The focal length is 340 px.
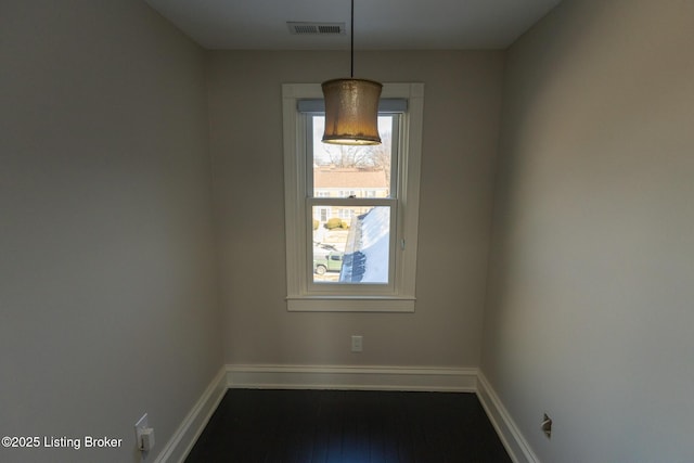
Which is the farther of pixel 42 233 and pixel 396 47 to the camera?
pixel 396 47

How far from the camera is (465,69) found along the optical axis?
2.13 m

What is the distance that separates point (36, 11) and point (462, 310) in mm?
2528

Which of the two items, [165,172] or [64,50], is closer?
[64,50]

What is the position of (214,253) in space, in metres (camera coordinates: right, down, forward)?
(-0.90, 0.15, 2.29)

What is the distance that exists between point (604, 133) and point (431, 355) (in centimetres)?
177

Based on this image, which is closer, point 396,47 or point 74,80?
point 74,80

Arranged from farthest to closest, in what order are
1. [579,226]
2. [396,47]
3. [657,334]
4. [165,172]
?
[396,47], [165,172], [579,226], [657,334]

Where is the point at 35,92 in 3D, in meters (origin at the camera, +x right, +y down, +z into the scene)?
(-0.93, -0.41, 1.01)

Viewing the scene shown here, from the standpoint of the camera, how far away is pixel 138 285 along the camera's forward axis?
1.49 metres

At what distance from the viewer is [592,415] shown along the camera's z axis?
1.28 m

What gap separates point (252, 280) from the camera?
7.82 ft

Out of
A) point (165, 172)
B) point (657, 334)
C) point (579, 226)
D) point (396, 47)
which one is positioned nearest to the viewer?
point (657, 334)

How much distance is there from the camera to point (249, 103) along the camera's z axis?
7.18 ft

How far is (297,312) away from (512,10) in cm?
216

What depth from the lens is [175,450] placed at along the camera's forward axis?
5.86ft

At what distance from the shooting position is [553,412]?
153 cm

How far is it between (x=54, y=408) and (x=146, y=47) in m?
1.48

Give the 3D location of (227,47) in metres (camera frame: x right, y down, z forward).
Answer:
(-0.74, -1.14, 2.09)

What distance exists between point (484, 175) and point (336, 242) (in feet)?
3.58

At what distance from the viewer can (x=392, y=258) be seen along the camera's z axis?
2.41 meters

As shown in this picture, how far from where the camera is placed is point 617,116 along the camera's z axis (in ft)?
3.86

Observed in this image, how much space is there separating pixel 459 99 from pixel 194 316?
6.96 feet
